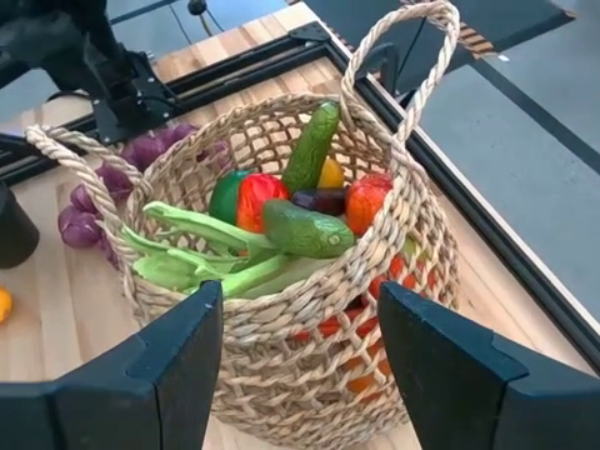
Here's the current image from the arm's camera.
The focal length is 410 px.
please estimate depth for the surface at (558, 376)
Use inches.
2.5

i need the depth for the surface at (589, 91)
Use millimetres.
1711

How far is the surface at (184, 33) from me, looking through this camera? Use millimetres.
2175

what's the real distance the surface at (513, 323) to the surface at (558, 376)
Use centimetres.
46.9

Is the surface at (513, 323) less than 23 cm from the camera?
No

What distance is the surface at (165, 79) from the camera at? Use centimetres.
74.3

